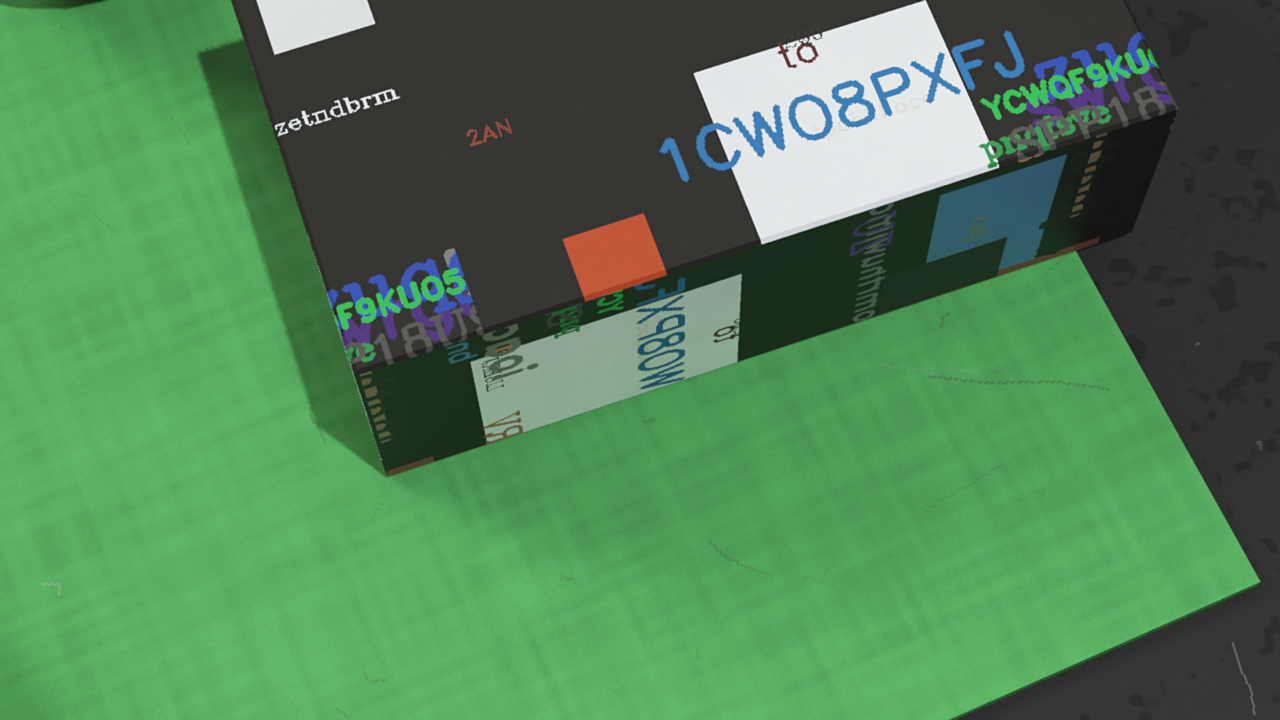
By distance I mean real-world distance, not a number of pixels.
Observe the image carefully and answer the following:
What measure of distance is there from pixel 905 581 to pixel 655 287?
0.084m

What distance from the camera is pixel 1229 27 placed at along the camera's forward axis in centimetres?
56.4

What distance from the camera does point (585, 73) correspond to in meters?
0.494

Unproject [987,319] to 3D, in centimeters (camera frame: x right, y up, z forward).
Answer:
(7.3, 0.9, 53.5)

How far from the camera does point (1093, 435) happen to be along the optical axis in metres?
0.525

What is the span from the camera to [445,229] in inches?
18.97

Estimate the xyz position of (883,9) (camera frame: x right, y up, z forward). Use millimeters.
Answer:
(48, 69, 498)

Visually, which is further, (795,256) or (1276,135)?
(1276,135)

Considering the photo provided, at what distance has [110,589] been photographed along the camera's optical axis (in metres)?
0.516

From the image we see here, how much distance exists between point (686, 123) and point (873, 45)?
0.132 ft

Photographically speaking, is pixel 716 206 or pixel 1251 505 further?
pixel 1251 505

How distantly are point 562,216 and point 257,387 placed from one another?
8.8 centimetres

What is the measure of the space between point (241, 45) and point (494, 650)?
0.150 meters

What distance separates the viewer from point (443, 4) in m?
0.500

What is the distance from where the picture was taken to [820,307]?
520mm

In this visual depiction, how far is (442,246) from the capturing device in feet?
1.577

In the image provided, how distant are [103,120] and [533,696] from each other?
0.529ft

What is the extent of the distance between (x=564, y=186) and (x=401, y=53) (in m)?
0.043

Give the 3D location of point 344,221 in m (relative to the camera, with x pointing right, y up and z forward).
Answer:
(-0.056, 0.026, 0.483)

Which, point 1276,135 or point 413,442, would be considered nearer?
point 413,442

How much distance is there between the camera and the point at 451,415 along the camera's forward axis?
505 millimetres
